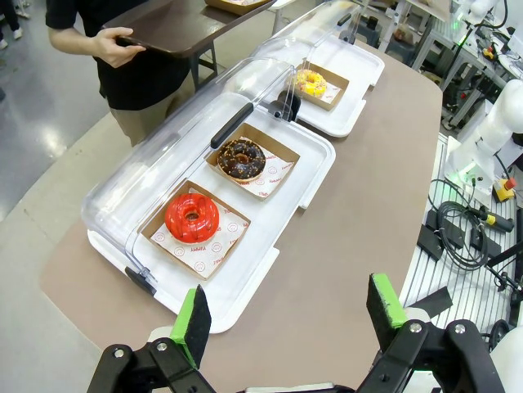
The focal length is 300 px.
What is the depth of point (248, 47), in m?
2.167
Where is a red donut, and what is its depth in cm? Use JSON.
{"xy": [191, 214], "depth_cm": 50.0}
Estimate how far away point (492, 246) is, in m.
0.747
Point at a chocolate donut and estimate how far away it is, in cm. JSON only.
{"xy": [240, 157], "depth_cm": 56.8}
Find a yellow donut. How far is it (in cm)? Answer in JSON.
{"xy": [311, 82], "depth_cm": 71.7}
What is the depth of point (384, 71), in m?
0.862
